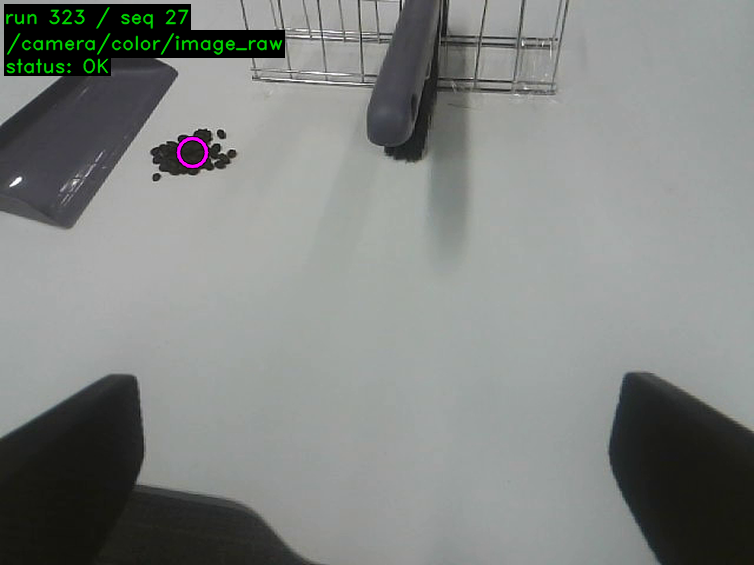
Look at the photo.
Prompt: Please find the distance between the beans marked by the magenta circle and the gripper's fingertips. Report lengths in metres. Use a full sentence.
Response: The beans marked by the magenta circle sits 0.448 m from the gripper's fingertips.

